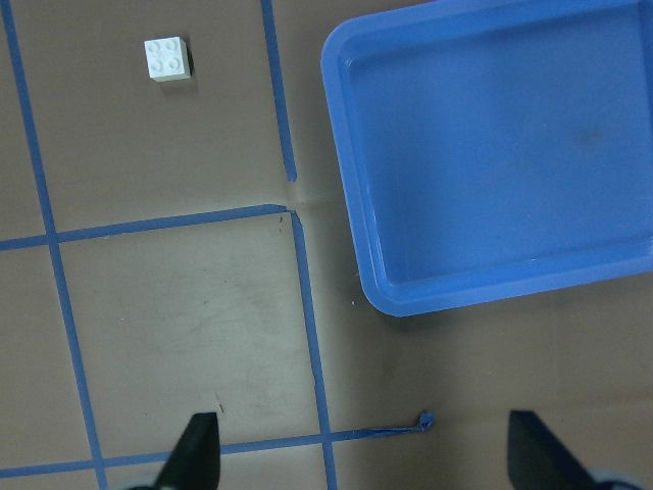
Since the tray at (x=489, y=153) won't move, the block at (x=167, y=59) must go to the right in the image to meet it.
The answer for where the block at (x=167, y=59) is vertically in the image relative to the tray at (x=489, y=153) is up.
